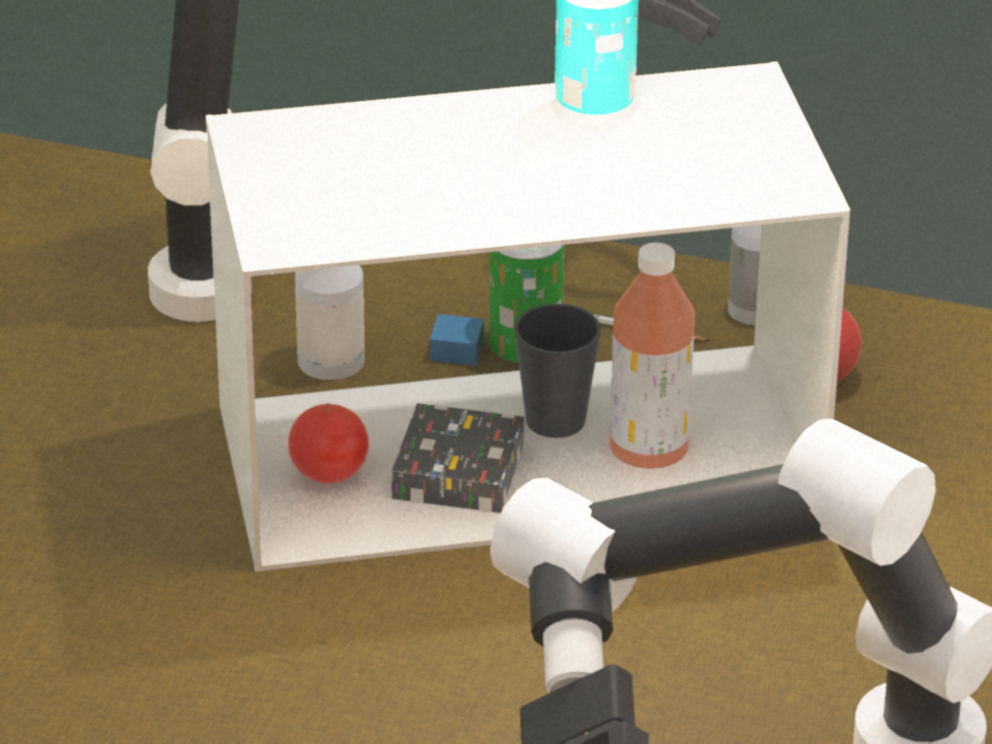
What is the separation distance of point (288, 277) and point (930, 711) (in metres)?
0.86

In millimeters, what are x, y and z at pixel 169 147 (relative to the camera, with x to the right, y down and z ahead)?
(-289, -198, 3167)

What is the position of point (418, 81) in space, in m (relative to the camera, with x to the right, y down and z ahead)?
(-0.105, -0.392, 4.847)

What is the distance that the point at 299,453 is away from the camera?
9.973 feet

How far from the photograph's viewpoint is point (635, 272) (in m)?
3.34

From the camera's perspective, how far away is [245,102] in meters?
4.80

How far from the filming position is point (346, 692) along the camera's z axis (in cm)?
285.9

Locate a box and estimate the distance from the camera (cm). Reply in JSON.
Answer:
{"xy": [457, 457], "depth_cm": 305.0}

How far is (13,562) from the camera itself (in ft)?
9.81

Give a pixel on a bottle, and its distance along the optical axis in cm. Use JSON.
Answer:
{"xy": [330, 322], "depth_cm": 316.5}

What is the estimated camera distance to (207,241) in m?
3.24

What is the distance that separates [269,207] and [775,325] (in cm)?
51.4

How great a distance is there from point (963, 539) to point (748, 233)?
14.60 inches

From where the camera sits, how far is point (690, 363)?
3.05 meters

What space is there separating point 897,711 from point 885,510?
1.021ft

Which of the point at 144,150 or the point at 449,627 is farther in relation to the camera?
the point at 144,150

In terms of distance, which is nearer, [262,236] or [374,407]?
[262,236]

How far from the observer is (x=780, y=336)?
3.14 m

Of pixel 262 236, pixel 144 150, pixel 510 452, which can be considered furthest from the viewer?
pixel 144 150
